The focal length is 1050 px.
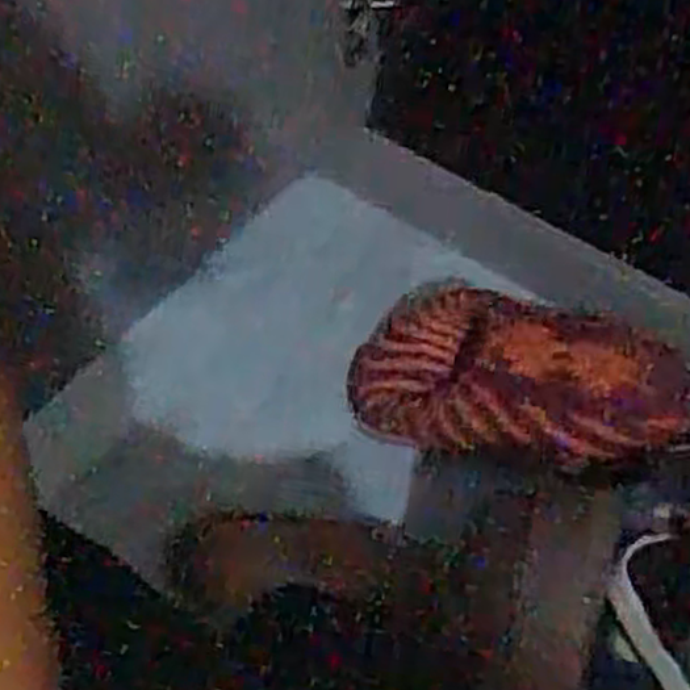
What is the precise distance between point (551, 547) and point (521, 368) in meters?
0.131

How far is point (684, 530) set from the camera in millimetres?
658

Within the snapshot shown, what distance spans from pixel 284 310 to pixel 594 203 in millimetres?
328

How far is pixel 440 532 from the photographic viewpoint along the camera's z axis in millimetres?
694

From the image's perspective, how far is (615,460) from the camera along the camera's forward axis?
2.279ft

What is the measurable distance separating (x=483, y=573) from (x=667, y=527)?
11.5 centimetres

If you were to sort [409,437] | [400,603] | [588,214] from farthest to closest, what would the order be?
[409,437]
[400,603]
[588,214]

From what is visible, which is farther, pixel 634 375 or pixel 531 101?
pixel 634 375

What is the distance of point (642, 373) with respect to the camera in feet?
2.397

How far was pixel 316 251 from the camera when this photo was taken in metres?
0.834

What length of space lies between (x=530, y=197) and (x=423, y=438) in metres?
0.223

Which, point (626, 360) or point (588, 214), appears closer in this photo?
point (588, 214)

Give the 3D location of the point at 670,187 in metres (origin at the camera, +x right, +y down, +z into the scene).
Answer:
(0.183, -0.088, 0.621)

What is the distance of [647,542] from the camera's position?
65.2 centimetres

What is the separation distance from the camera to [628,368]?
2.403ft

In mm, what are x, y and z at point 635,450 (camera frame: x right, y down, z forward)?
(188, 69, 700)

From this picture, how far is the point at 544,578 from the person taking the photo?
66.3 centimetres

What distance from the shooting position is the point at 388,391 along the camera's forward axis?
2.481ft

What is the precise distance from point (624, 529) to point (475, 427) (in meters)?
0.123

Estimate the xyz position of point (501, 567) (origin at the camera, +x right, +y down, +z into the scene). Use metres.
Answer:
(0.100, 0.142, 0.674)

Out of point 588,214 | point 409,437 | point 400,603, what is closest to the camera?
point 588,214

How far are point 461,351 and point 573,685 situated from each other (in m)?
0.240

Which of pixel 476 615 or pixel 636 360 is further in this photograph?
pixel 636 360
